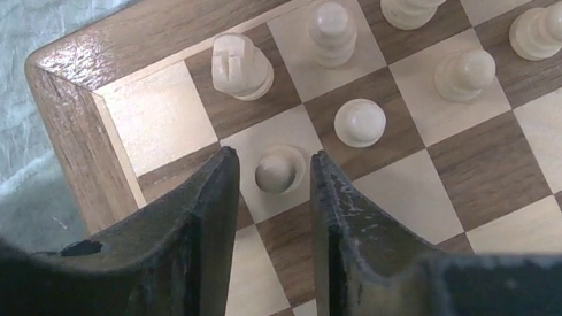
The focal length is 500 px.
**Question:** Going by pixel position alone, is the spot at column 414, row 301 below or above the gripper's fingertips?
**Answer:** Below.

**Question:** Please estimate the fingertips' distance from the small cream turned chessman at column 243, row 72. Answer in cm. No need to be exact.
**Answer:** 3 cm.

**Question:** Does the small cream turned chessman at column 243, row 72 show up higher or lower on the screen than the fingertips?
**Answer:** Higher.

